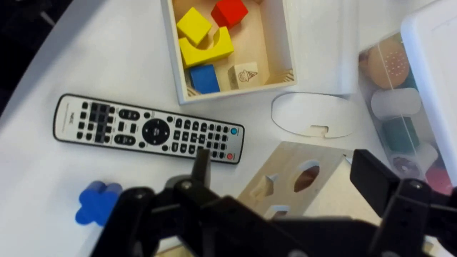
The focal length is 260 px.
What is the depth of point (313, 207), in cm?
23.1
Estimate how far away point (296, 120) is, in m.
0.367
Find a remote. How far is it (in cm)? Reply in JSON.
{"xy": [150, 125], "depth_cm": 29.3}
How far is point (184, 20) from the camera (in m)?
0.292
